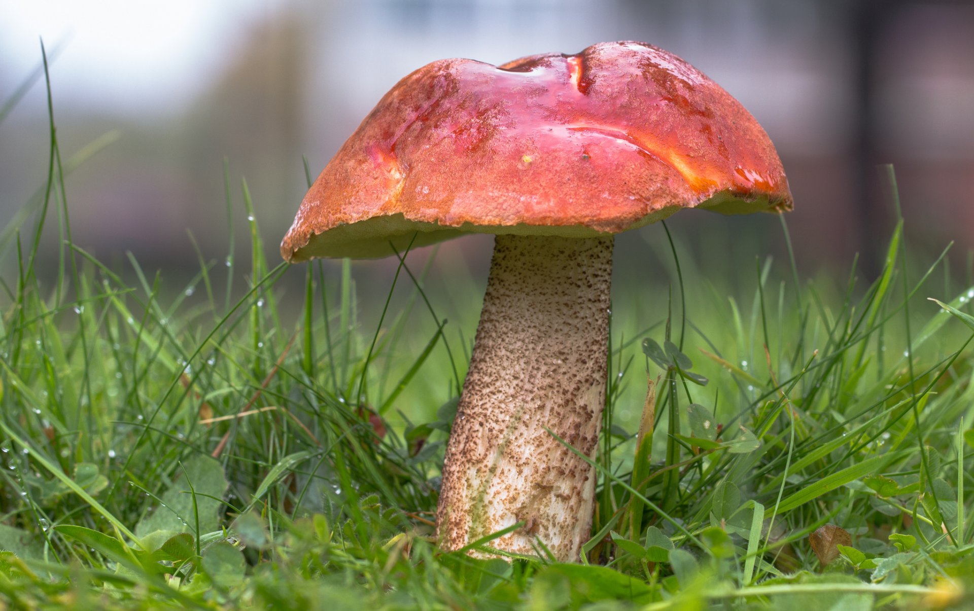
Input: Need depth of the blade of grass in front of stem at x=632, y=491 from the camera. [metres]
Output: The depth is 0.268 m.
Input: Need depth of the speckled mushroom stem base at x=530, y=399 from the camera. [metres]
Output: The depth is 0.291 m.
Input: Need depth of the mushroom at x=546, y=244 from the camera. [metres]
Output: The depth is 0.289 m.
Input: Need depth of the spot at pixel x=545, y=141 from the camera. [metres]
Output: The depth is 0.252 m.
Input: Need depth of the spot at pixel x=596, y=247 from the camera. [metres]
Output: The depth is 0.294 m.
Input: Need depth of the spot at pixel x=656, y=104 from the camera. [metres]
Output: The depth is 0.265 m.
